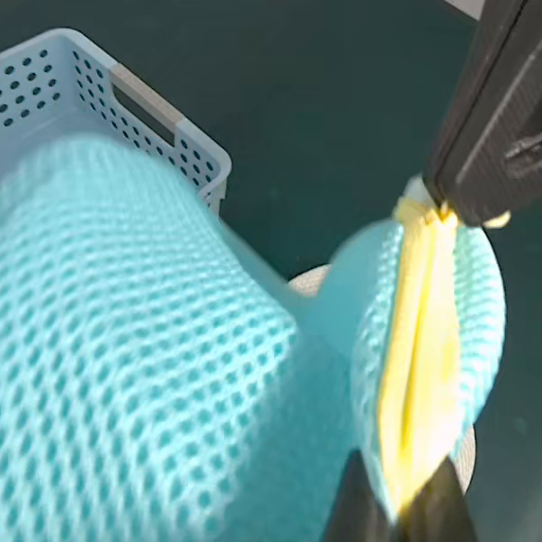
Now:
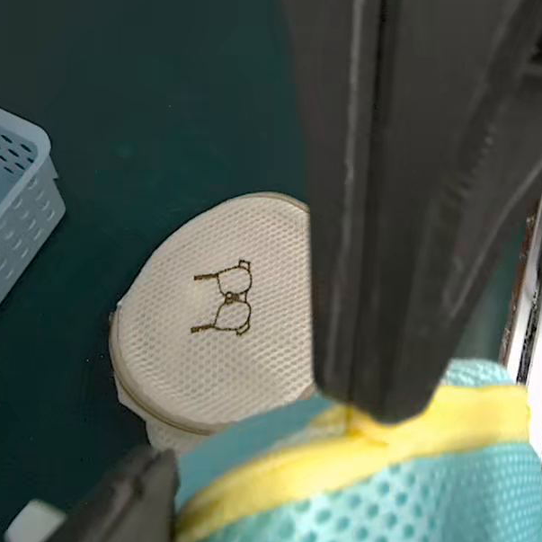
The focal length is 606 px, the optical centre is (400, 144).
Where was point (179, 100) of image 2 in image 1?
[327, 165]
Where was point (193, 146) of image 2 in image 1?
[331, 207]
